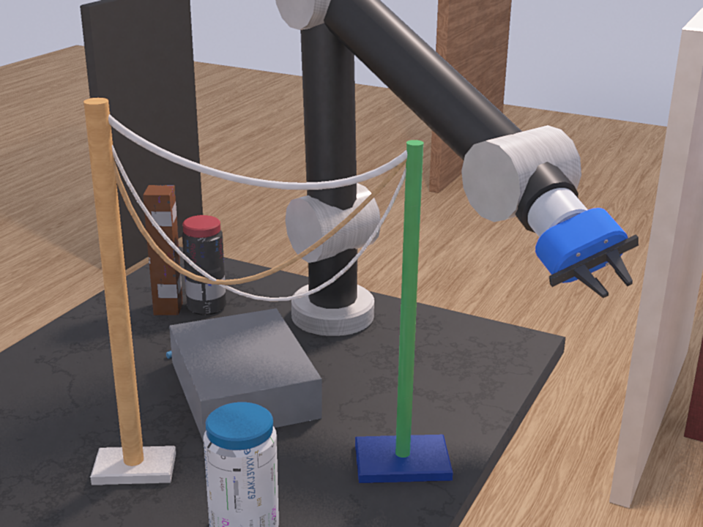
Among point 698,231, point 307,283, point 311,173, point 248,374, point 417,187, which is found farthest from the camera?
point 698,231

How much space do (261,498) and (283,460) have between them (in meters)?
0.167

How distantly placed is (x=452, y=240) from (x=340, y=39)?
2732mm

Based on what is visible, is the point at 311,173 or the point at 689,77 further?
the point at 689,77

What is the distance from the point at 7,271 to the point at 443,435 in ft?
9.347

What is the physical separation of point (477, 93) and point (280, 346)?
423 millimetres

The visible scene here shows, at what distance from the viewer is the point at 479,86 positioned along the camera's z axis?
4.655m

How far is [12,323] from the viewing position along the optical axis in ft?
10.789

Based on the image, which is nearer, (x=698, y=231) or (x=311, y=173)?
(x=311, y=173)

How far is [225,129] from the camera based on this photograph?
5.303m

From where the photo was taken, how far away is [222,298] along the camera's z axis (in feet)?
4.943

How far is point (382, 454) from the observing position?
3.806 feet

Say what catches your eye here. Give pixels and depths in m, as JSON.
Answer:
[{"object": "box", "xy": [245, 367], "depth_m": 1.248}]

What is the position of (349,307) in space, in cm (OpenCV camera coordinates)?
(-0.3, 6.6, 146.0)

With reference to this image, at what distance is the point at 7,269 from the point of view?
3.673 metres

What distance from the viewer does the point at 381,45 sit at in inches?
48.00

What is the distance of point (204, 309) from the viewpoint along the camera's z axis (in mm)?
1495

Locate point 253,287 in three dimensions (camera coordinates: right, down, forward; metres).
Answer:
(-0.162, 0.039, 1.595)
